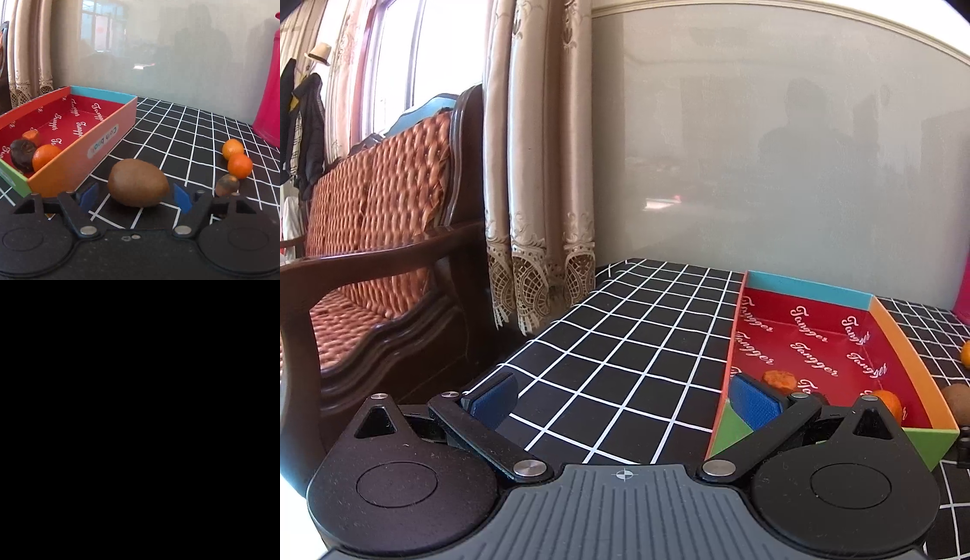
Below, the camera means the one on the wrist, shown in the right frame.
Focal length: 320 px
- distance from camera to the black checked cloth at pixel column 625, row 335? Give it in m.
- 0.323 meters.
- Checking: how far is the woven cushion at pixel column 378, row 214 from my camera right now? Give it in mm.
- 667 millimeters.
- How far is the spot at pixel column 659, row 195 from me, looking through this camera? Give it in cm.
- 57.9 centimeters.
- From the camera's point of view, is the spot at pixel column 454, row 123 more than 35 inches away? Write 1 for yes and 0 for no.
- 0
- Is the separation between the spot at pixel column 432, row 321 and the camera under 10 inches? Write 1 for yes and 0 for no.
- 0
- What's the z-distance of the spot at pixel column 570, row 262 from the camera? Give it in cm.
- 59.9 centimeters.
